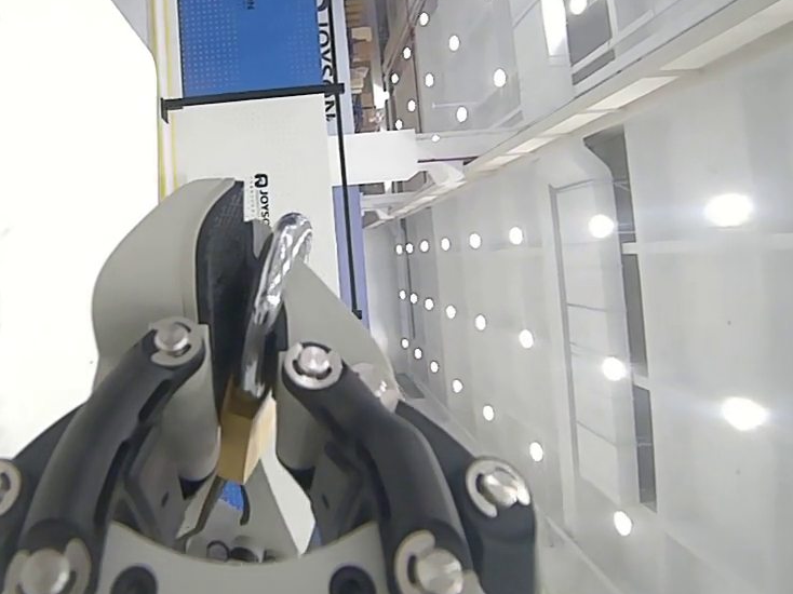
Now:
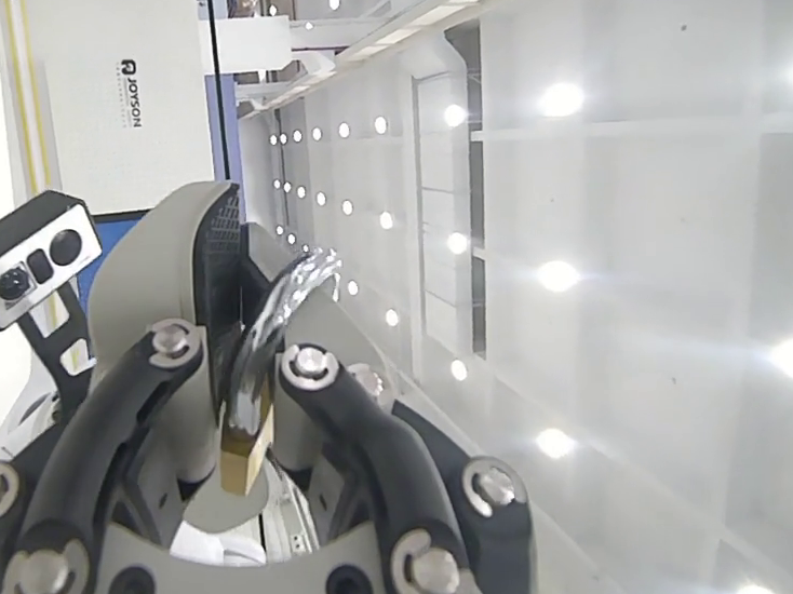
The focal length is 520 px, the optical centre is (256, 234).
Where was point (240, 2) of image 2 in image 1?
[366, 118]
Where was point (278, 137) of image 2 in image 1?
[404, 247]
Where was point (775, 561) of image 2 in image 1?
out of view
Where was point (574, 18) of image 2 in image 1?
[734, 121]
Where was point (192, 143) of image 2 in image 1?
[319, 251]
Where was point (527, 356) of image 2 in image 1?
[710, 511]
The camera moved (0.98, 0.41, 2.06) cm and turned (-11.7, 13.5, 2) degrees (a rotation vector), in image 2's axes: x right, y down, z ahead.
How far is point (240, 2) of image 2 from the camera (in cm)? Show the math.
Match in image 1: (366, 118)
Lens distortion: small
Without the rotation = (366, 118) rotated by (11.7, -13.5, -2) degrees = (239, 1)
Disparity in x = 239 − 240 = -1 px, too small to triangulate
Depth by eye ≈ 924.7 cm
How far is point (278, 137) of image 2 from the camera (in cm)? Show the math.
Match in image 1: (404, 247)
Lens distortion: small
Without the rotation = (404, 247) rotated by (11.7, -13.5, -2) degrees = (277, 138)
Disparity in x = 277 − 278 = -1 px, too small to triangulate
Depth by eye ≈ 963.8 cm
